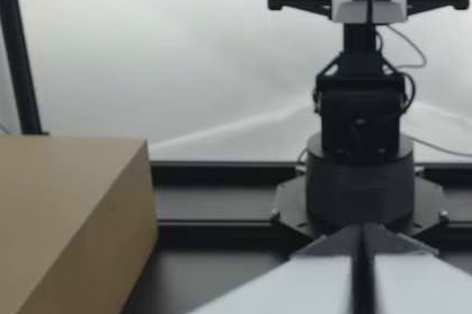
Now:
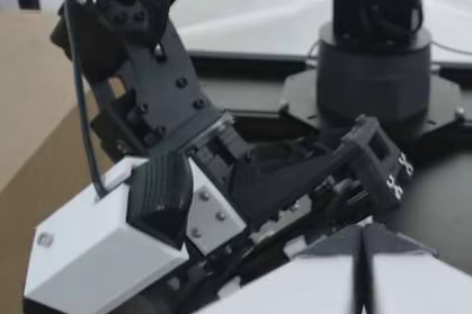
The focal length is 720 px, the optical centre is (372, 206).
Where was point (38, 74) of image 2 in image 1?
[41, 202]
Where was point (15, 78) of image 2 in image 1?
[18, 207]
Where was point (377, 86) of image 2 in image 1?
[364, 193]
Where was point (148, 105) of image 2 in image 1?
moved
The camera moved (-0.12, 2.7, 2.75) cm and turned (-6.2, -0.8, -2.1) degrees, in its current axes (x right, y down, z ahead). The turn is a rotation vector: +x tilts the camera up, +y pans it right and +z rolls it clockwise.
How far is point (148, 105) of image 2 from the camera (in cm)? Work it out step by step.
Same point in image 1: it moved, so can't triangulate
Depth by eye ≈ 34.1 cm
